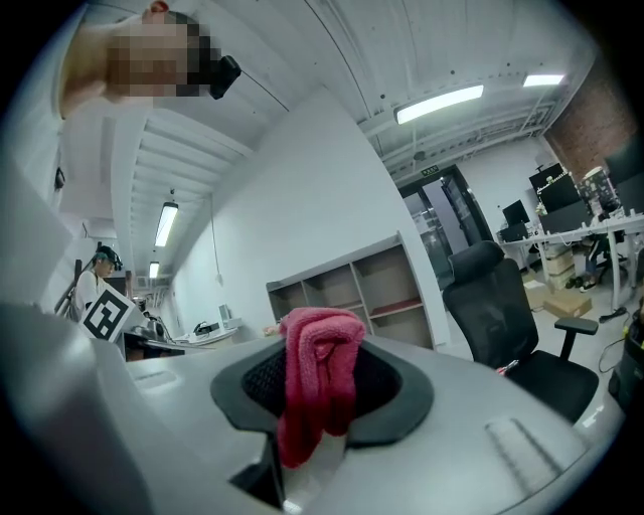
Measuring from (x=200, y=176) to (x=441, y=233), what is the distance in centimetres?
453.3

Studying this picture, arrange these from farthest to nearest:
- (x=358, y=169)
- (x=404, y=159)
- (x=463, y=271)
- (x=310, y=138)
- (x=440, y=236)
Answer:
(x=440, y=236), (x=404, y=159), (x=310, y=138), (x=358, y=169), (x=463, y=271)

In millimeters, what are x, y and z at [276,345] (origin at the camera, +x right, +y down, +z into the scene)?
(-27, 52, 80)

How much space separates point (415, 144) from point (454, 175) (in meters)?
1.78

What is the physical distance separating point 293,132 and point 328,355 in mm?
1576

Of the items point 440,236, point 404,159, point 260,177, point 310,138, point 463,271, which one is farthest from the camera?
point 440,236

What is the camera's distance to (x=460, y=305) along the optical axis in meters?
0.62

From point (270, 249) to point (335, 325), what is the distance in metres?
1.18

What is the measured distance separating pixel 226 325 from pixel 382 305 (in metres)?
1.36

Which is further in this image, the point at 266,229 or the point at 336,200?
the point at 266,229

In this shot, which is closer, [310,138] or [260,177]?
[310,138]

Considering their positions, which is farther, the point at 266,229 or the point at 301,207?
the point at 266,229

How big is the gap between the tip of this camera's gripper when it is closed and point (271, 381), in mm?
46

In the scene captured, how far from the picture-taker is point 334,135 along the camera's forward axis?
0.92 m

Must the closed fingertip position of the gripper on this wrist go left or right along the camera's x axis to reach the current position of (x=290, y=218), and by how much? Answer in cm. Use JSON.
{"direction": "left", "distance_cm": 22.2}

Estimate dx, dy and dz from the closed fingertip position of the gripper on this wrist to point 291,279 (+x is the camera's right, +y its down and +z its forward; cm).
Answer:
(-20.5, 9.9, 94.3)

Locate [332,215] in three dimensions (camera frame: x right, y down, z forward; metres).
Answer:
(0.068, -0.259, 0.917)

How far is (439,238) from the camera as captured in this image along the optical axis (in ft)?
9.65

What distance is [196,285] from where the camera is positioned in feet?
6.75

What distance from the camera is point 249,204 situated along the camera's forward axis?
4.418 ft

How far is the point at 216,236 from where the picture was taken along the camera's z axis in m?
1.67

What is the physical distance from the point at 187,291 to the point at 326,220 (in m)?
3.12

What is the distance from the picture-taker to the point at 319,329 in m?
0.08

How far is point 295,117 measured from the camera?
43.73 inches

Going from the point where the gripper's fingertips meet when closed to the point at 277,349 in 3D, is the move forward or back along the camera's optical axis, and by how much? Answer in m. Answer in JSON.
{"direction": "back", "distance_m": 0.029}

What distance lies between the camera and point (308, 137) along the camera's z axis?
102.8 centimetres

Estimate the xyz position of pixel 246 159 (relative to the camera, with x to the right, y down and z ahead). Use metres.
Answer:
(-0.854, -1.113, 1.442)
